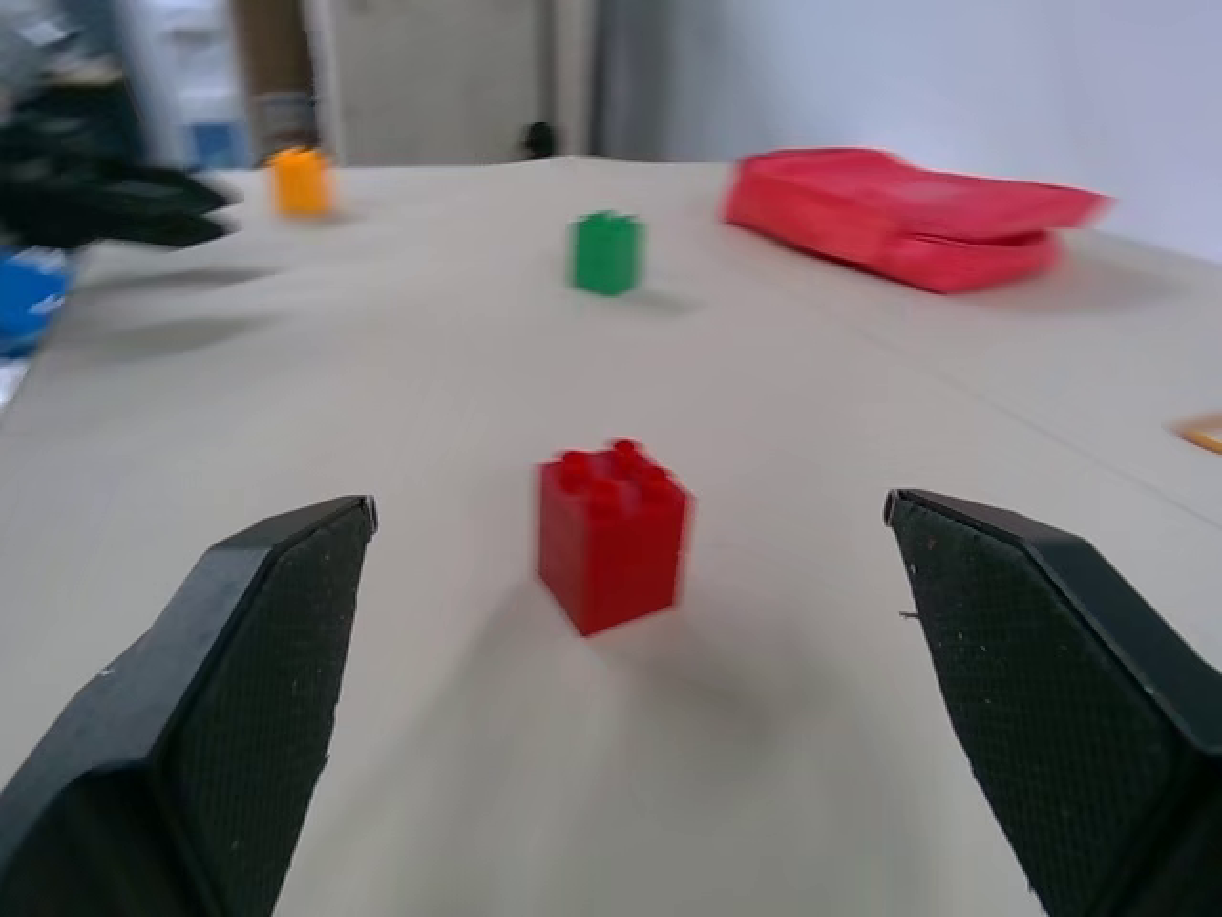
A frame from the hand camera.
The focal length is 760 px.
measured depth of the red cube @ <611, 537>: 18.6 cm
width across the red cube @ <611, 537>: 4.1 cm
